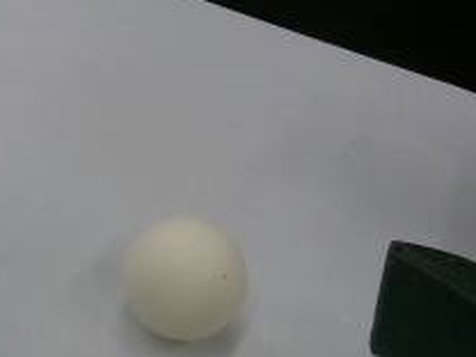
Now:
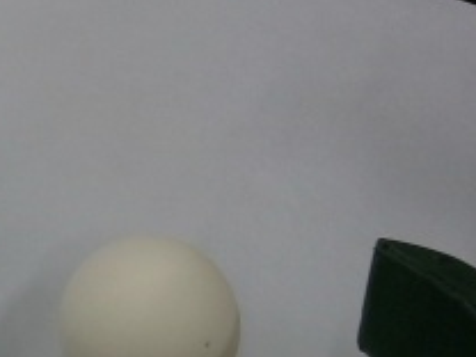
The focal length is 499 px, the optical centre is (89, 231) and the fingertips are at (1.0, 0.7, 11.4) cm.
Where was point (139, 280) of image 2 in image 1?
[178, 237]
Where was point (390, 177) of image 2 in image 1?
[367, 204]
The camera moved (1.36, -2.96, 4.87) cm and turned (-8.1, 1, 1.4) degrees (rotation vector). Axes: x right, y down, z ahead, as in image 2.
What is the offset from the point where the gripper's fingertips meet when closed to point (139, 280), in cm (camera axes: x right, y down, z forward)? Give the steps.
Match in image 1: (178, 237)
Lens distortion: small
With the camera's turn undone = (178, 237) rotated by (8.1, -1, -1.4) degrees = (169, 164)
Disparity in y = 164 − 280 = -116 px
Pixels from centre = 164 − 231 = -67 px
Depth = (focal length × move down − pixels from centre × move ahead) / disparity = (499 × (-2.96) − (-67) × 4.87) / (-116) = (-1477.04 − (-326.29)) / (-116) = -1150.75 / (-116) = 9.9 cm
Right of the camera = (x − centre x) × depth / focal length = (139 − 89) × 9.9 / 499 = 1.0 cm
Down from the camera = (y − centre y) × depth / focal length = (280 − 231) × 9.9 / 499 = 1.0 cm
Offset = (right, down, depth) − fingertips = (1.0, 1.0, 9.9) − (1.0, 0.7, 11.4) = (0.0, 0.3, -1.5) cm
If I closed now, would that point be between the fingertips? yes
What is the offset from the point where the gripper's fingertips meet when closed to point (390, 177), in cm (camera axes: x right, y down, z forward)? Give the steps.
Match in image 1: (367, 204)
Lens distortion: small
With the camera's turn undone = (367, 204) rotated by (8.1, -1, -1.4) degrees = (359, 126)
Disparity in y = 126 − 177 = -51 px
Pixels from centre = 126 − 231 = -105 px
Depth = (focal length × move down − pixels from centre × move ahead) / disparity = (499 × (-2.96) − (-105) × 4.87) / (-51) = (-1477.04 − (-511.35)) / (-51) = -965.69 / (-51) = 18.9 cm
Right of the camera = (x − centre x) × depth / focal length = (390 − 89) × 18.9 / 499 = 11.4 cm
Down from the camera = (y − centre y) × depth / focal length = (177 − 231) × 18.9 / 499 = -2.0 cm
Offset = (right, down, depth) − fingertips = (11.4, -2.0, 18.9) − (1.0, 0.7, 11.4) = (10.4, -2.7, 7.5) cm
If I closed now, would that point be between the fingertips? no
